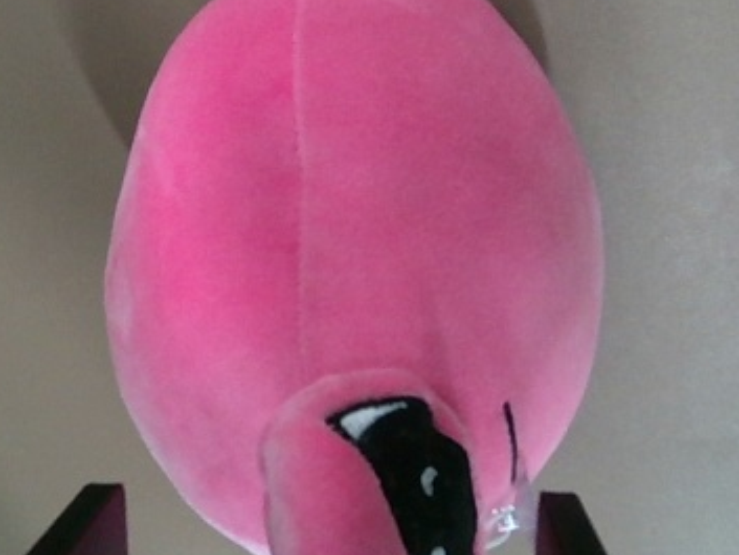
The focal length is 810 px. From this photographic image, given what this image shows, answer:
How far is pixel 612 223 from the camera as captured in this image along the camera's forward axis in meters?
0.294

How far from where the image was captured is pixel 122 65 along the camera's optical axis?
0.922ft

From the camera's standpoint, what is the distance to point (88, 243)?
33.3 cm

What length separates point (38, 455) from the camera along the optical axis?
425mm

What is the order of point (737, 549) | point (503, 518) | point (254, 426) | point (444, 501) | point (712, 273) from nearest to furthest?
point (444, 501), point (254, 426), point (503, 518), point (712, 273), point (737, 549)

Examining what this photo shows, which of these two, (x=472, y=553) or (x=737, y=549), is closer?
(x=472, y=553)

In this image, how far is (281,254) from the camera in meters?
0.171

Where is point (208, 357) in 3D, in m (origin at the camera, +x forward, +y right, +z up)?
(0.175, -0.034, -0.017)

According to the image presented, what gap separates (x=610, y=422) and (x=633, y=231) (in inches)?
3.96

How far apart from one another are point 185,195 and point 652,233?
0.596 feet

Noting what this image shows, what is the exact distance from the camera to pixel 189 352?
178 mm

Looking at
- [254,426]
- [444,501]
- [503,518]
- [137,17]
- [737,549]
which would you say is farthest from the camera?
[737,549]

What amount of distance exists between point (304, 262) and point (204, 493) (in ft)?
0.212

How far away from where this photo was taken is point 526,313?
0.596 ft

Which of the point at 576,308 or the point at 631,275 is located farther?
the point at 631,275

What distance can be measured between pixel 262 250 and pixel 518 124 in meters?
0.067

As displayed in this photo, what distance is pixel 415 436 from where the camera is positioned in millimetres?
143

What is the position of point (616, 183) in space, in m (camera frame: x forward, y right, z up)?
(0.284, 0.087, 0.033)

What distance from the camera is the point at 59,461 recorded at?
1.398 ft

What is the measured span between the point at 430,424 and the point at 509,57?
3.88 inches

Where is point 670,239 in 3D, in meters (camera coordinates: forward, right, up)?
(0.294, 0.110, 0.014)

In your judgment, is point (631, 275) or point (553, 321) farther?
point (631, 275)

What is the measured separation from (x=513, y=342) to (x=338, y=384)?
1.90 inches
